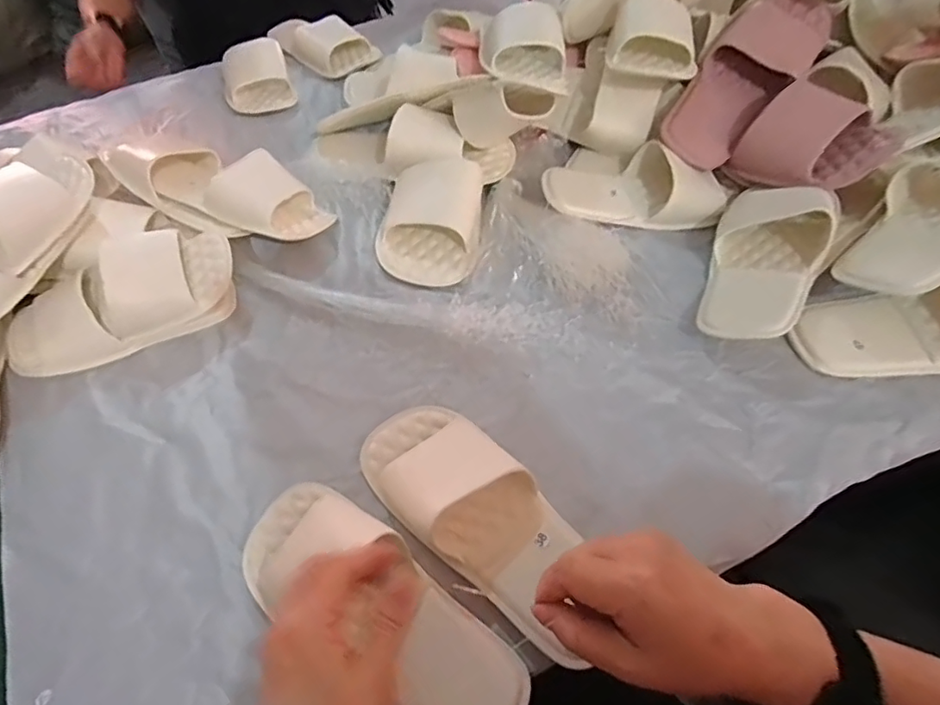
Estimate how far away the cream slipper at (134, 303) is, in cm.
54.7
